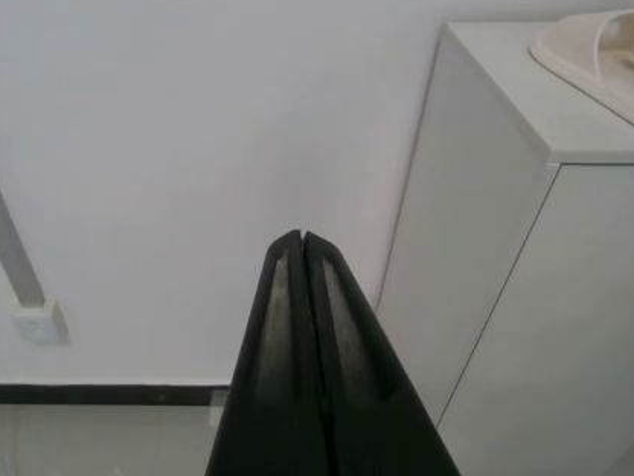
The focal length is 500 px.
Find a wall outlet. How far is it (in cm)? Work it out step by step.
Location: (38, 322)
Endpoints: (18, 330), (63, 320)
Apparent size = sqrt((63 - 18)^2 + (330 - 320)^2) = 46 px
Actual size ≈ 7.3 cm
Distance = focal length * actual size / apparent size = 500 * 7.3 / 46 = 79.3 cm
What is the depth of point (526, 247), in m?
0.348
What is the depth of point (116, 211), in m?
0.656
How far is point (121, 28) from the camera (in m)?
0.503
